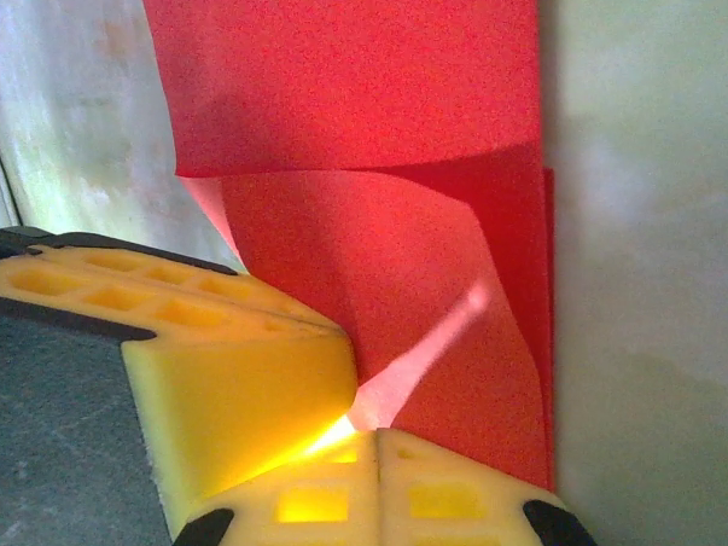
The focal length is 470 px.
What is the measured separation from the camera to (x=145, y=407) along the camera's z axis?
0.065m

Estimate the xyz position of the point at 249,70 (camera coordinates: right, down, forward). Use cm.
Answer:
(-2.2, -3.8, 8.8)

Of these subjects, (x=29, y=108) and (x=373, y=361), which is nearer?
(x=373, y=361)

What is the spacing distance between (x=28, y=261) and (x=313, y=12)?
0.221 feet

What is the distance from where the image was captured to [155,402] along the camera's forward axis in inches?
2.54

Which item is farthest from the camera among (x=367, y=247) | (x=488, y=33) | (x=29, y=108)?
(x=29, y=108)

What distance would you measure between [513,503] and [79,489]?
6.1cm

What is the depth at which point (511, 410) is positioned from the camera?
67 mm

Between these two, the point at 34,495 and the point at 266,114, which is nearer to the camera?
the point at 34,495

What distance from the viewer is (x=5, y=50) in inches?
9.06

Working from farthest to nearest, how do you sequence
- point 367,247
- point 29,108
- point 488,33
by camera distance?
point 29,108 > point 367,247 > point 488,33

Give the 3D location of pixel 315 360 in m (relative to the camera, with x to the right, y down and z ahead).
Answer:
(-0.008, 0.015, 0.083)

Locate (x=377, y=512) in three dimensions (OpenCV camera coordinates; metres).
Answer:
(0.002, 0.032, 0.062)

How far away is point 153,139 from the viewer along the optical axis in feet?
0.436

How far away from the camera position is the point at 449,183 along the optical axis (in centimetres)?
6.3

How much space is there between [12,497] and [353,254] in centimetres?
6.1

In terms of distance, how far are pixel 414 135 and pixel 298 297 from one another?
1.81 inches

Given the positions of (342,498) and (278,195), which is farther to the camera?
(278,195)

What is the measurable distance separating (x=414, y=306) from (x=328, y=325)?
0.022 metres

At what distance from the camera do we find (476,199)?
0.061 metres

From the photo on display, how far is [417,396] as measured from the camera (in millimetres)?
81

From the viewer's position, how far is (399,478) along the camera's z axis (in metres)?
0.071
